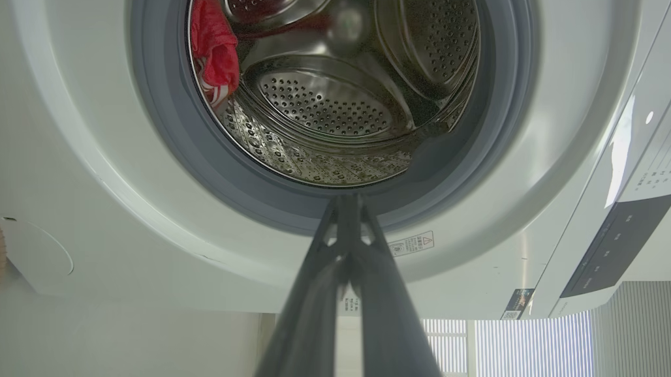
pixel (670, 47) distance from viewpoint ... 8.7 inches
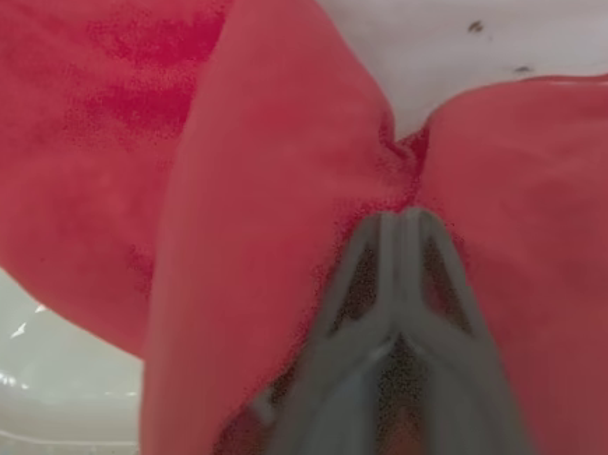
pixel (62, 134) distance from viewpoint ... 7.0 inches
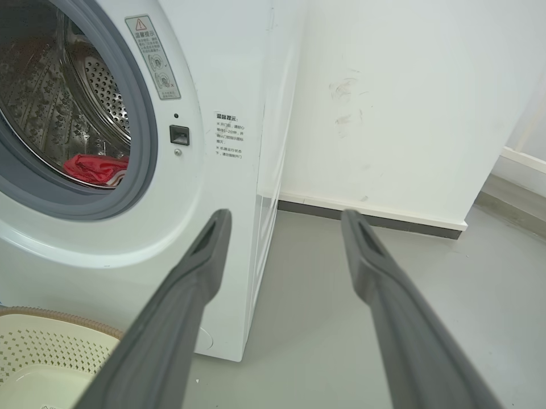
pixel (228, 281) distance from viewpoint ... 17.0 inches
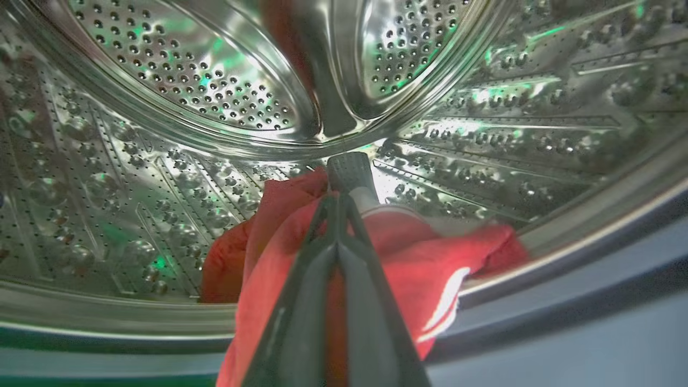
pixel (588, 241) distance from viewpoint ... 5.1 inches
